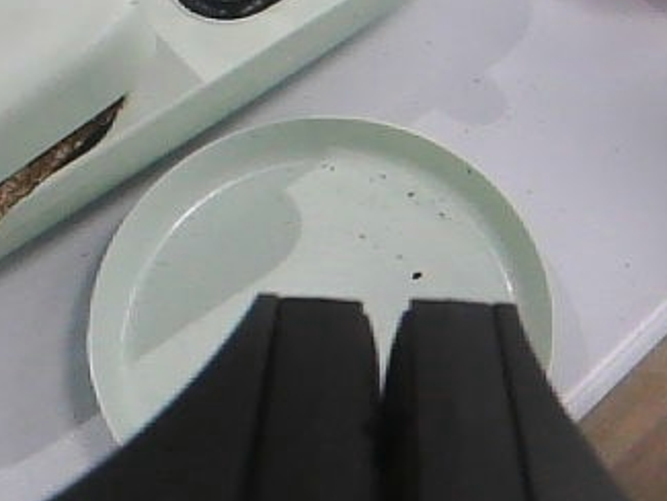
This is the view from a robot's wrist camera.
Compute the depth of pixel (81, 491) in camera coordinates. -> Approximately 79 mm.
Distance from camera to pixel (1, 270) minus distance to pixel (144, 493): what is it? -> Approximately 360 mm.
Estimate the distance that separates pixel (1, 270) and pixel (546, 454). -> Approximately 385 mm.
Along the viewing direction, how far away is pixel (546, 454)? -> Approximately 88 mm.
